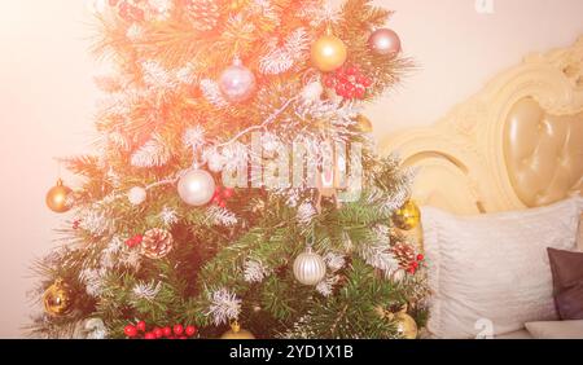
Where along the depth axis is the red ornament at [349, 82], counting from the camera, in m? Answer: 1.117 meters
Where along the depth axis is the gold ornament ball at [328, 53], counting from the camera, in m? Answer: 1.081 meters
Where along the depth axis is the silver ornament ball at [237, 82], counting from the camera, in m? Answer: 1.068 meters
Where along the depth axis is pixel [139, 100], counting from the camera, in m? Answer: 1.128 meters
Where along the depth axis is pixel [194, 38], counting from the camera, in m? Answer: 1.121 meters
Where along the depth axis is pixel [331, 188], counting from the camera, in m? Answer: 1.122 meters
